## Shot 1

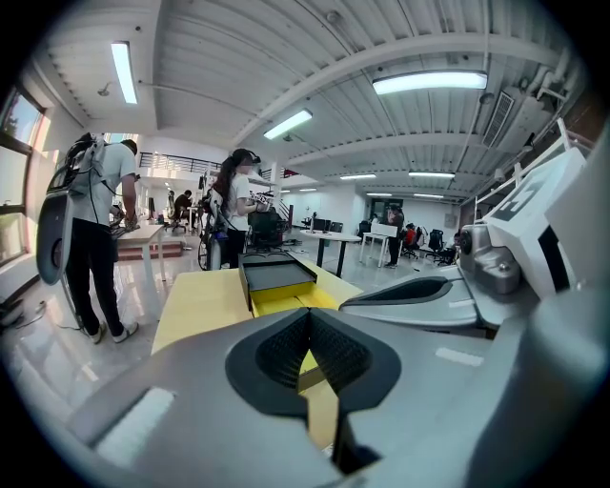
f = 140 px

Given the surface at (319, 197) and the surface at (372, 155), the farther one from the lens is the surface at (319, 197).
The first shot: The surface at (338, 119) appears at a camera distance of one thousand one hundred ninety centimetres.
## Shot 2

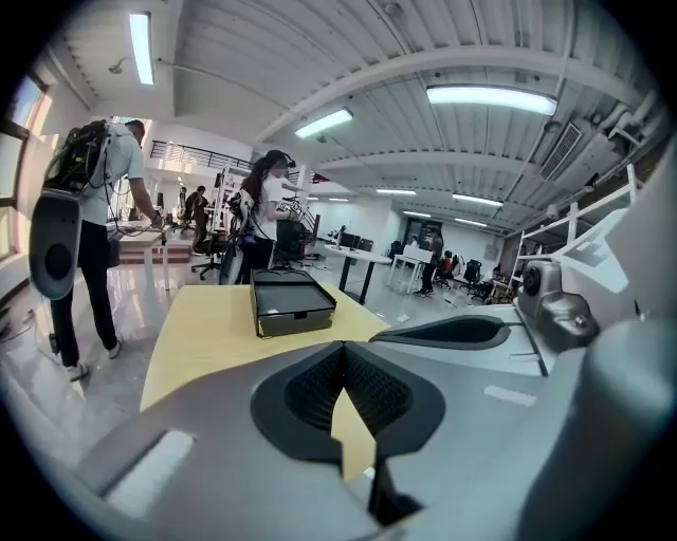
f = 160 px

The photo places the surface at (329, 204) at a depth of two thousand seven hundred sixty-nine centimetres.
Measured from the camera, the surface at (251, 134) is one thousand three hundred seventy-six centimetres away.
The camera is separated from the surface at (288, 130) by one thousand three hundred twenty-one centimetres.
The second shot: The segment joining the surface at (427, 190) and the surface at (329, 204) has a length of one thousand six hundred sixty-one centimetres.
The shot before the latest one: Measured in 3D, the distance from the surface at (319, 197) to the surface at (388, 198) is one thousand four hundred eighty-two centimetres.
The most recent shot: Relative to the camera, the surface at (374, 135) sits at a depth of one thousand two hundred ninety-nine centimetres.
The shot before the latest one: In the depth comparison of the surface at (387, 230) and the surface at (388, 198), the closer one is the surface at (387, 230).
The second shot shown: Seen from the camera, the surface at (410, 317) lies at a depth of one thousand three hundred twenty-five centimetres.
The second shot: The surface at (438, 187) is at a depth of two thousand three centimetres.
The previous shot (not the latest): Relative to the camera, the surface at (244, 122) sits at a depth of one thousand two hundred thirty-eight centimetres.
